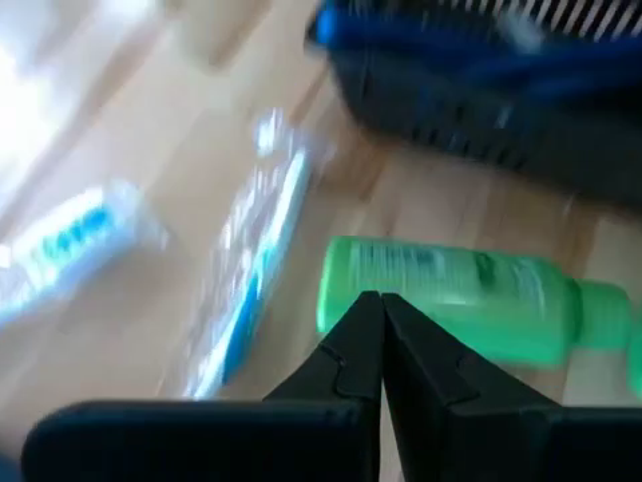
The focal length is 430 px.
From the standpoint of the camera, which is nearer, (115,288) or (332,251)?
(332,251)

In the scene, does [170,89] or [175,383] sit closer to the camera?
[175,383]

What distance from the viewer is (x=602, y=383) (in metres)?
0.144

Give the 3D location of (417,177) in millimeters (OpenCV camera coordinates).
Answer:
(41, -27, 182)

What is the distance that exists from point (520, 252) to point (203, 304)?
12.3 centimetres

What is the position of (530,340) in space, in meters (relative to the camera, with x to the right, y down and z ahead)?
(0.066, 0.031, 0.132)

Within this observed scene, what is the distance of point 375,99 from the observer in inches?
6.28

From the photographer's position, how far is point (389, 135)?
18.5 centimetres

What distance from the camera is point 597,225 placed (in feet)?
0.550

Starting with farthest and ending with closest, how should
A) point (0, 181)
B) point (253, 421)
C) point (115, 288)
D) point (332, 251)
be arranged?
point (0, 181) > point (115, 288) > point (332, 251) > point (253, 421)

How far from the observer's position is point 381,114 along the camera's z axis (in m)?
0.169

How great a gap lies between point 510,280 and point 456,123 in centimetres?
5.9

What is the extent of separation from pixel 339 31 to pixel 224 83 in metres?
0.087

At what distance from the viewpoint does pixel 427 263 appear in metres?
0.141

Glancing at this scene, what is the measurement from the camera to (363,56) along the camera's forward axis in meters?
0.141

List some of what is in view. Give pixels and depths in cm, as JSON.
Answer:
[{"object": "small green bottle", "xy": [444, 301], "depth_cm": 13.4}]

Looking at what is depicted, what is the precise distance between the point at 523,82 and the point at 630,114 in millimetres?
59

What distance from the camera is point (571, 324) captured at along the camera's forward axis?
5.20 inches
